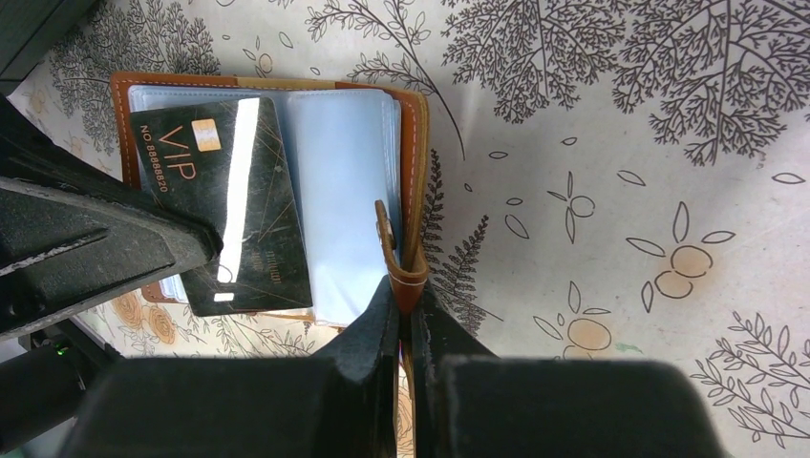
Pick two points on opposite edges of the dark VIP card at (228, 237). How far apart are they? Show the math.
Physical size ≈ 8.2 cm
Edge pixels: (201, 105), (243, 311)
Size in the image = √((243 - 201)² + (311 - 105)²) = 210 px
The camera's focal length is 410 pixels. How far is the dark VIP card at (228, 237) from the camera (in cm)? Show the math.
Depth = focal length × physical size / size in the image = 410 × 8.2 / 210 = 16.0 cm
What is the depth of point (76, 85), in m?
0.24
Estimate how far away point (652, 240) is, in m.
0.12
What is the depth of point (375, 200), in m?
0.14
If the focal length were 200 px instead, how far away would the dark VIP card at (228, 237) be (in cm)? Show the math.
Depth = focal length × physical size / size in the image = 200 × 8.2 / 210 = 7.8 cm
